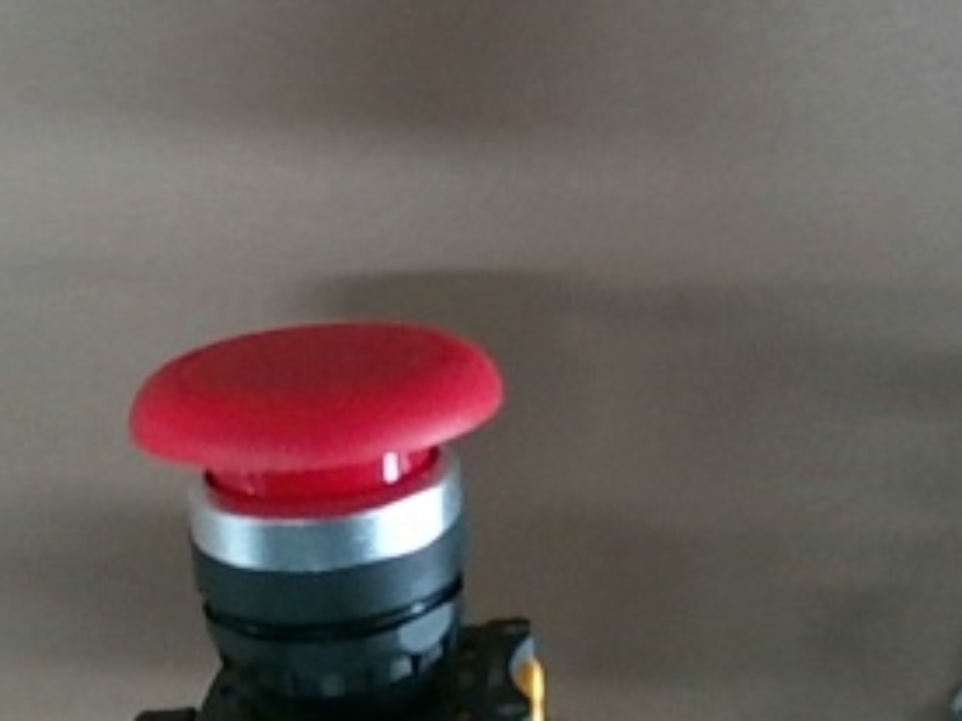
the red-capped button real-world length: 3.9 cm
